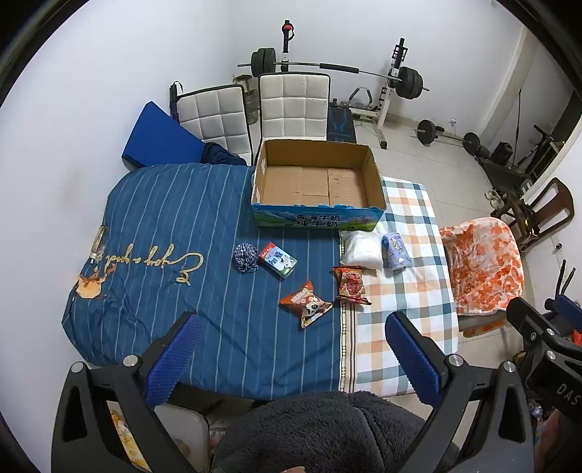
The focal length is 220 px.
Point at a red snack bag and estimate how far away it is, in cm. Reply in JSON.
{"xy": [351, 284], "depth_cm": 50.0}
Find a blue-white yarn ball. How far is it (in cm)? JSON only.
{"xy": [243, 256], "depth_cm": 51.4}
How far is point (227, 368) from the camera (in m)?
0.429
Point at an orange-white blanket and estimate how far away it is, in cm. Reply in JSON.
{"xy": [481, 267], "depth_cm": 56.6}
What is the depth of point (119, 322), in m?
0.444
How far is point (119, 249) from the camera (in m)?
0.534
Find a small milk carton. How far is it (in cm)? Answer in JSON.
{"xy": [276, 260], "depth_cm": 52.6}
